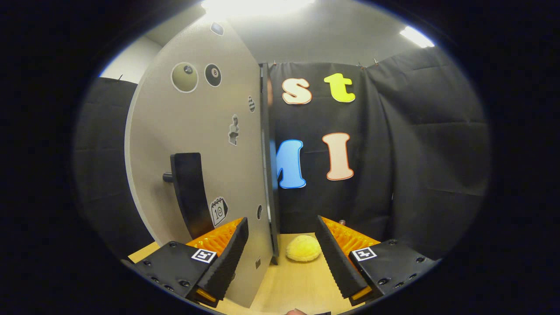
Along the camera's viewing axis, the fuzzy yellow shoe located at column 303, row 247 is 46.6 centimetres out.
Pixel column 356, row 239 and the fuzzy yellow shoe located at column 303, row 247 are 48.0 centimetres apart.
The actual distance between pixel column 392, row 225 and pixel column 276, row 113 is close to 111.2 centimetres.
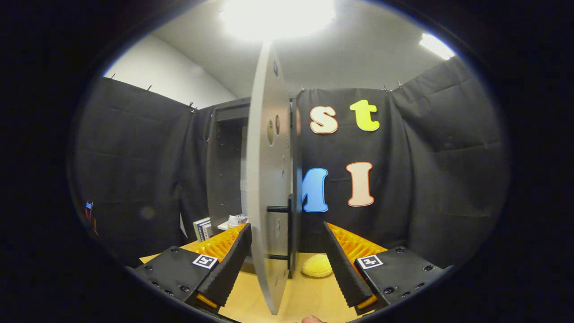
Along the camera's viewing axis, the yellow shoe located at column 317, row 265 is 48.8 centimetres out.
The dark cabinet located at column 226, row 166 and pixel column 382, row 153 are 94.8 centimetres apart.
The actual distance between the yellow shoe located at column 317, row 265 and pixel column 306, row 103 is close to 114.5 centimetres.
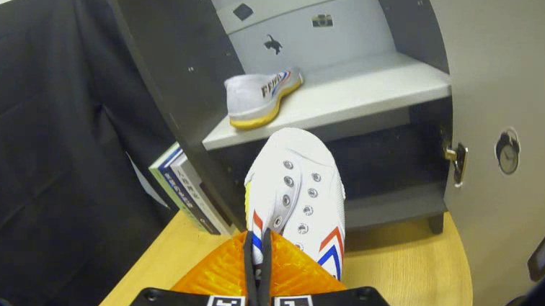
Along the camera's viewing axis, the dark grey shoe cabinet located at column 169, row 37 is 26.4 centimetres out.
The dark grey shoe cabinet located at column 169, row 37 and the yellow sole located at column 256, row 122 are 18.7 centimetres apart.
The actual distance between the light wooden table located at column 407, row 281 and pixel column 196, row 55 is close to 56.0 centimetres.
